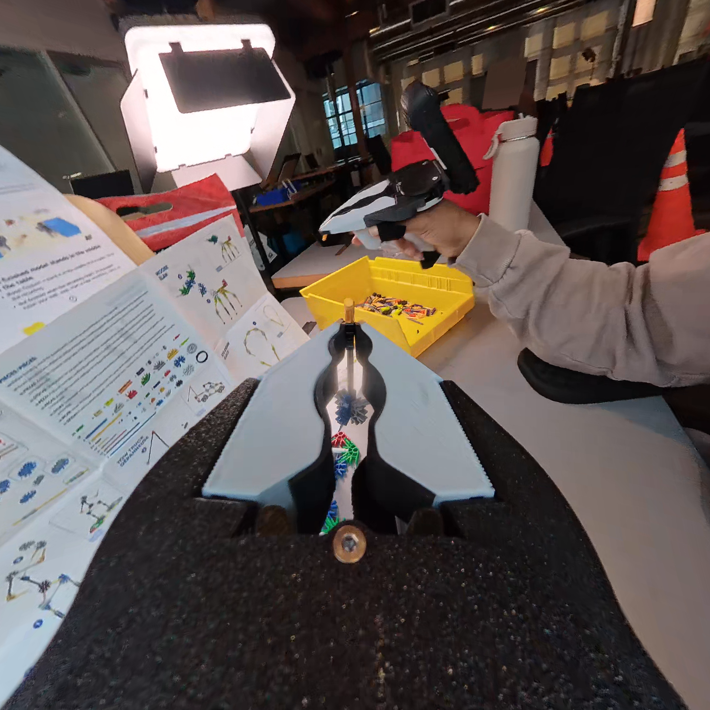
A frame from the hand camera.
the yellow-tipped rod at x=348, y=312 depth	14.1 centimeters
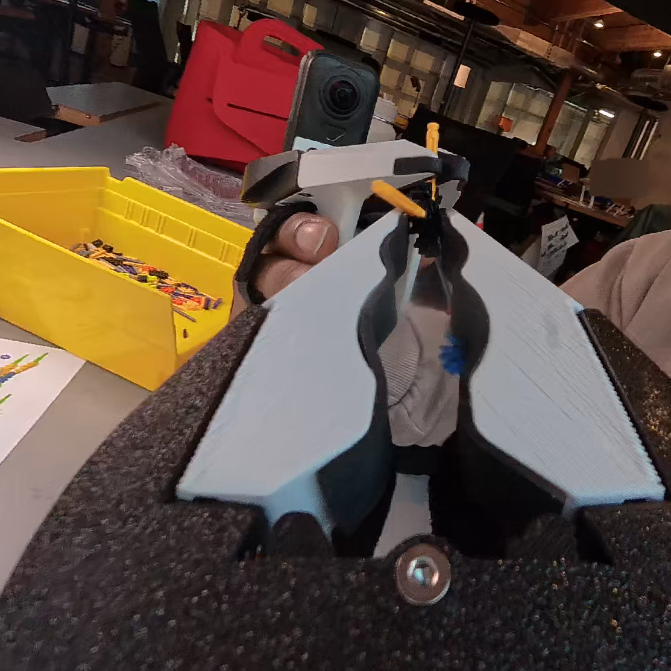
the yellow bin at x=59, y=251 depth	44.5 centimeters
